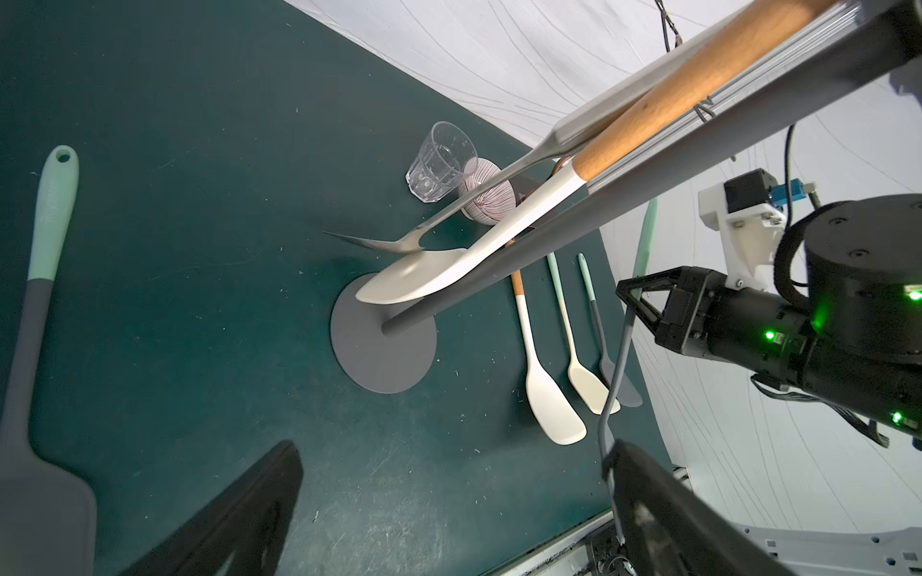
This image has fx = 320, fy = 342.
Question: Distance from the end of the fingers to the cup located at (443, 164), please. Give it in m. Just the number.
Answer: 0.398

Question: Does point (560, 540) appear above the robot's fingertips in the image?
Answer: no

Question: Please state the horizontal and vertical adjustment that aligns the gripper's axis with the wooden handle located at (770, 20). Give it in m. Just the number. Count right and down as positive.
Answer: (+0.112, -0.113)

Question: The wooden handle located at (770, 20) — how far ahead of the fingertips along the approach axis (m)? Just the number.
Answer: 0.078

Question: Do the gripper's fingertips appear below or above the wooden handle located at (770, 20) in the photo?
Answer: below

